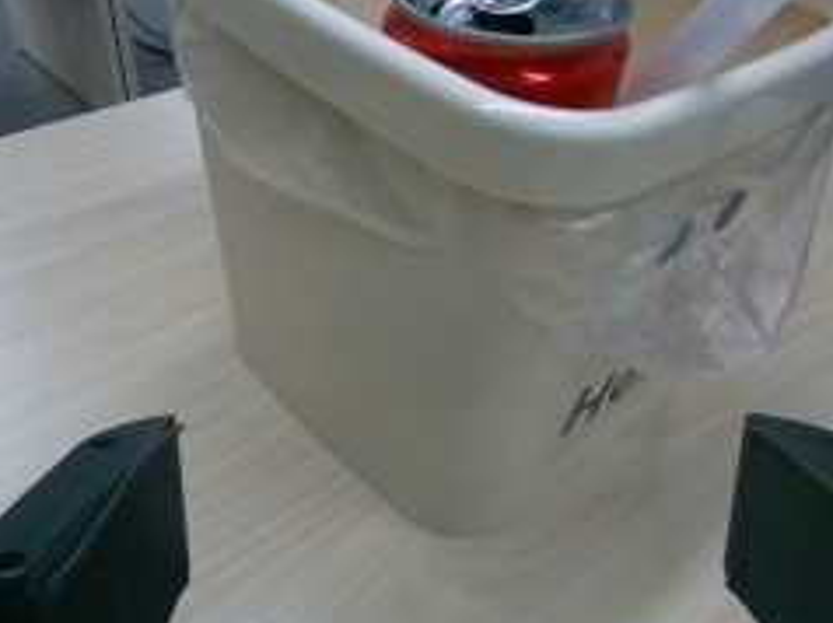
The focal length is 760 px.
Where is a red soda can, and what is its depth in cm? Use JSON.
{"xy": [533, 43], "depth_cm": 15.2}
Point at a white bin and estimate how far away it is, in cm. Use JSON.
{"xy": [414, 190], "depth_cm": 16.4}
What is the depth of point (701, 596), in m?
0.244
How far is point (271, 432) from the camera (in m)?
0.275
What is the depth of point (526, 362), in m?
0.189
